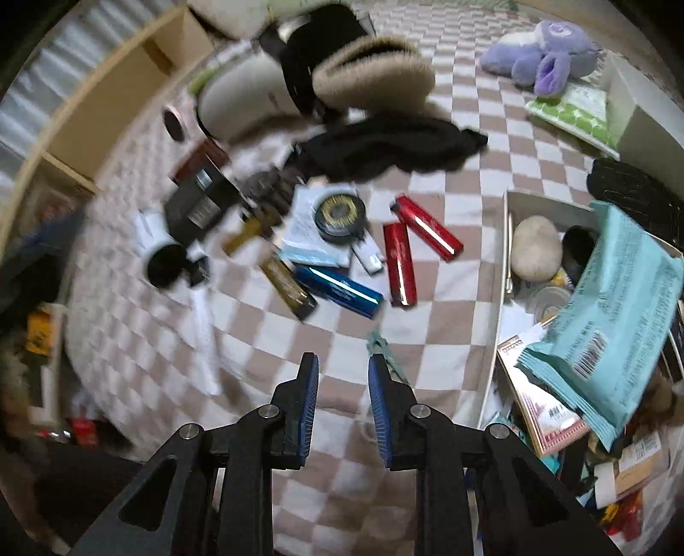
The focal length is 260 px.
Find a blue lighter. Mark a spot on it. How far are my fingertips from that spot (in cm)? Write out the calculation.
Where the fingertips would meet: pixel (346, 367), depth ≈ 12.9 cm
Blue lighter: pixel (324, 282), depth ≈ 23.5 cm
Forward = object depth - fingertip depth = 23.5 - 12.9 = 10.6 cm
Right of the fingertips ≈ -1.9 cm
Down from the fingertips ≈ -4.7 cm
Distance = √(forward² + right² + down²) = √(10.6² + (-1.9)² + (-4.7)²) = 11.7 cm
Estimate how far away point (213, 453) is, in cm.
6.2
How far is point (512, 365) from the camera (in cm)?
14.6
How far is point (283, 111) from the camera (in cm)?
31.5
